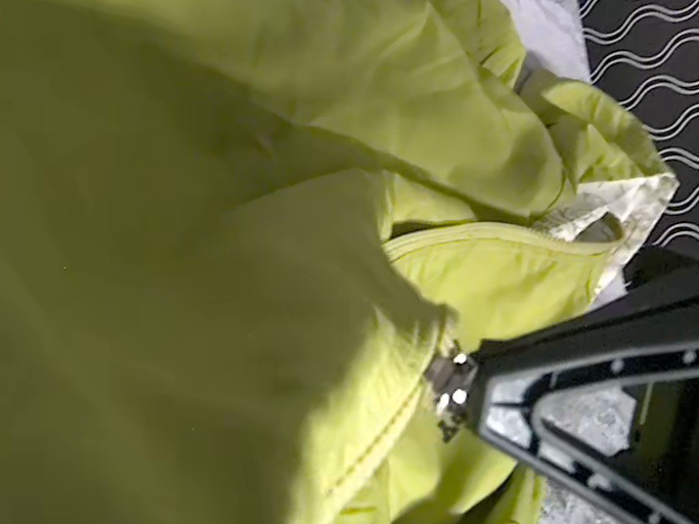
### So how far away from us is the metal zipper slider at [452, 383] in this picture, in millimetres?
167 millimetres

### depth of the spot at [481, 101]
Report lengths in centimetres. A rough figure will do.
42 centimetres

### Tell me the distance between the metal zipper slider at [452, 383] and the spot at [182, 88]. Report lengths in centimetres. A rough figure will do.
17 centimetres

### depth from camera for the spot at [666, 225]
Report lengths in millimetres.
837 millimetres

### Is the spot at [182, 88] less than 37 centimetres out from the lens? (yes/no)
yes

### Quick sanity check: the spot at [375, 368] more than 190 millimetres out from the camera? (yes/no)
no

